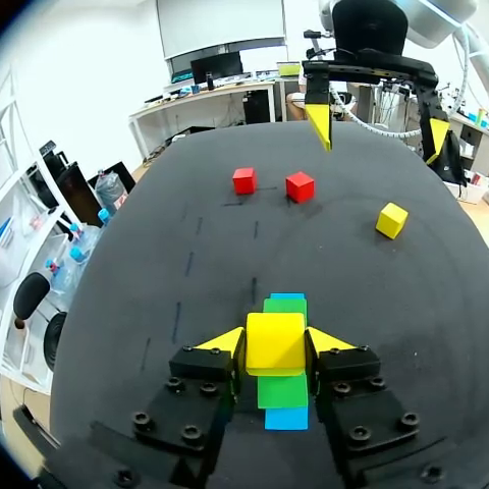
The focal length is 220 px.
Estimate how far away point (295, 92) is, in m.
1.955
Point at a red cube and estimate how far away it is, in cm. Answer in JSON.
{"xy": [300, 185], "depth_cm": 28.8}
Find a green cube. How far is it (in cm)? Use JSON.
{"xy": [279, 392], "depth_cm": 10.8}
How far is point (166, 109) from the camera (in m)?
2.401
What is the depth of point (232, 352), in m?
0.083
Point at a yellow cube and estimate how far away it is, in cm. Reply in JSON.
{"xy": [275, 333], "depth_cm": 10.9}
